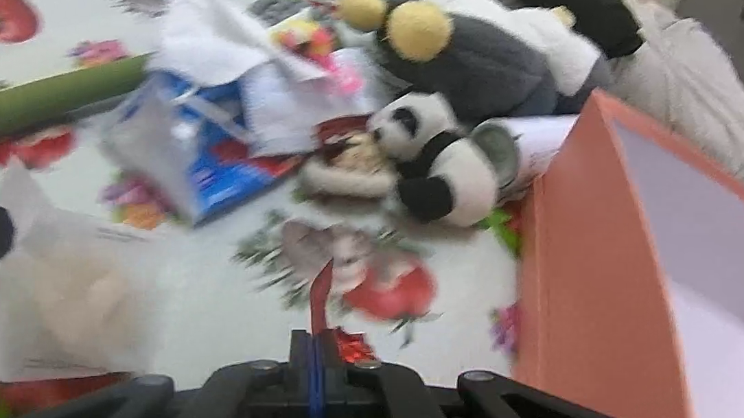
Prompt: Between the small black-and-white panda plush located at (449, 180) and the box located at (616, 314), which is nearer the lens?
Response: box

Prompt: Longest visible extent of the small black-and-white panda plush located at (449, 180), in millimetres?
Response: 105

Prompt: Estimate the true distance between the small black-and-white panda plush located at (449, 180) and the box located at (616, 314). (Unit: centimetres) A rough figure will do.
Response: 16

